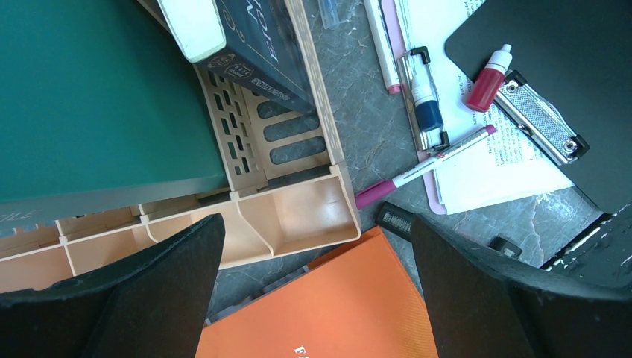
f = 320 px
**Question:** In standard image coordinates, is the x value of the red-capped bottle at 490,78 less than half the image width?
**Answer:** no

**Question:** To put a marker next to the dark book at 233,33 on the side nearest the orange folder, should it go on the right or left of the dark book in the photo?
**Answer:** right

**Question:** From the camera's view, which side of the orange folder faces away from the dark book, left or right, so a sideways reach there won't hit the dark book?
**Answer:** right

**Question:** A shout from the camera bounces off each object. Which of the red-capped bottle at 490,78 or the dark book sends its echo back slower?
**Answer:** the red-capped bottle

